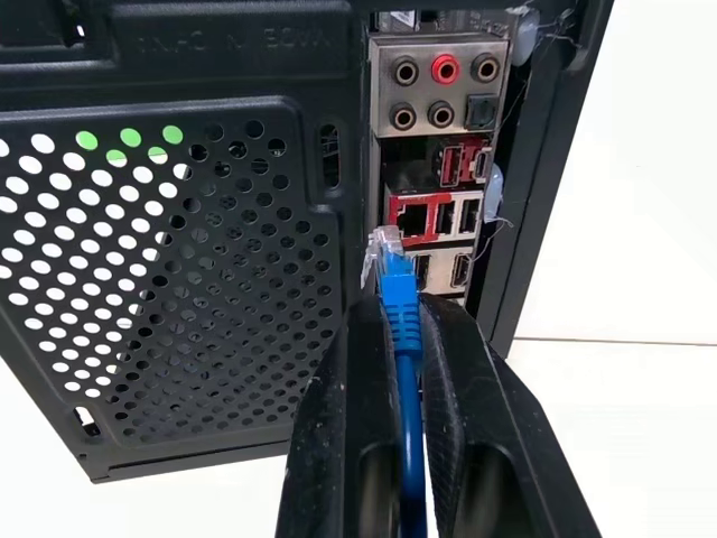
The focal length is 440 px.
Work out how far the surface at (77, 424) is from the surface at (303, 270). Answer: 0.120 m or so.
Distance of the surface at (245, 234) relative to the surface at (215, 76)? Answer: Close to 0.051 m.
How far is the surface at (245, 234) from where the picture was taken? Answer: Depth: 0.148 m.
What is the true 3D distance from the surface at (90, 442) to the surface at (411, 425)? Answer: Close to 0.181 m.
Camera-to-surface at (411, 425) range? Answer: The depth is 0.076 m.
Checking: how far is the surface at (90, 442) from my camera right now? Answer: Looks like 0.195 m.
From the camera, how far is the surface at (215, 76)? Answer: Looks like 0.115 m.
